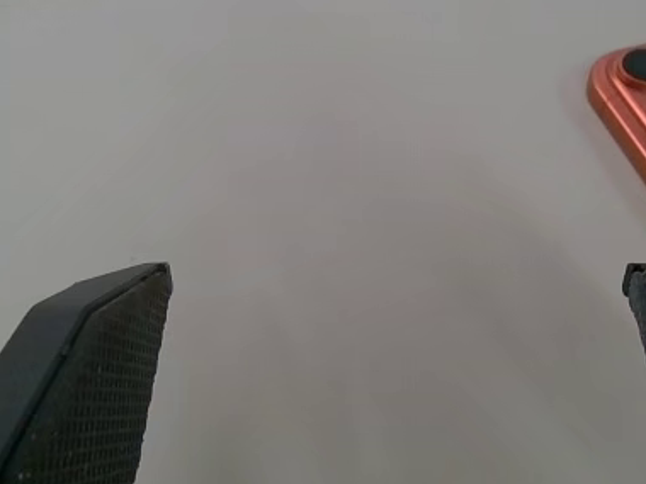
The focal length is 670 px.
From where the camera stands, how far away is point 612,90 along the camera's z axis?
187 mm

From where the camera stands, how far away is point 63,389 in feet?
0.214

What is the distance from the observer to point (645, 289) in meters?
0.096

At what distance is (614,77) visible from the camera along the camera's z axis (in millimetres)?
188

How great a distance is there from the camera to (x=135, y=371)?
0.285 ft

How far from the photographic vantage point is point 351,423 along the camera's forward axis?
0.139 m

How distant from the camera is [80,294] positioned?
81mm

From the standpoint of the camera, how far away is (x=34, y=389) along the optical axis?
0.209ft

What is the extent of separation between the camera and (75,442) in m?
0.068
